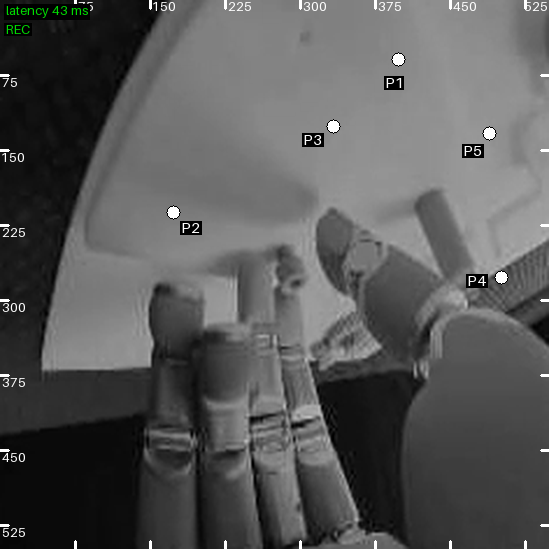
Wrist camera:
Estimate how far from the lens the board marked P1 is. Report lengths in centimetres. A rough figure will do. 9 centimeters
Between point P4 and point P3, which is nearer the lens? point P3
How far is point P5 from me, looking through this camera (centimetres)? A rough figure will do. 13 centimeters
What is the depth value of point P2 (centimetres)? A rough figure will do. 11 centimeters
